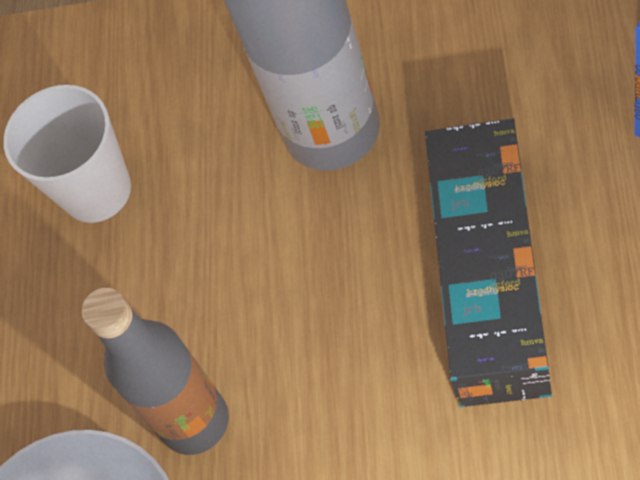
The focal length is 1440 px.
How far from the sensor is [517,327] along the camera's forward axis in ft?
3.570

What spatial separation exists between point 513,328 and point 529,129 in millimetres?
221

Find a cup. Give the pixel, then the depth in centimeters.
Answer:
(65, 144), 127.4 centimeters

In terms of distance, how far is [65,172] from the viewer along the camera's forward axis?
1291 mm

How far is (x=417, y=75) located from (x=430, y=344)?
0.844ft

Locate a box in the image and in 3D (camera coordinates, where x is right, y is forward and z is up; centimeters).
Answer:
(486,265), at (12.9, 111.5, -2.0)

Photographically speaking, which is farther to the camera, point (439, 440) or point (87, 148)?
point (87, 148)

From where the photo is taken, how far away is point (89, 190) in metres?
1.215

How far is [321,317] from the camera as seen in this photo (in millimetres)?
1195

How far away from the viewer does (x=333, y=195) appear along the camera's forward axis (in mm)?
1243

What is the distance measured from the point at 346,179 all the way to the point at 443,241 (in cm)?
14.8

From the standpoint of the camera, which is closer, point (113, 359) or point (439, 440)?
point (113, 359)

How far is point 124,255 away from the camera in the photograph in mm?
1256

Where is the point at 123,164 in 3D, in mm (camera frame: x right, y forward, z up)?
(-171, 1253, 66)

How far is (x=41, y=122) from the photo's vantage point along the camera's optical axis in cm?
124.1

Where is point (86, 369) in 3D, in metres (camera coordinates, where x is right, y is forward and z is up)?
(-0.197, 1.214, -0.109)

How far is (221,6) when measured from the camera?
135.5 cm

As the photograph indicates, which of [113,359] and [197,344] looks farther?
[197,344]

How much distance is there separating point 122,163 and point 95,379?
18.8 cm
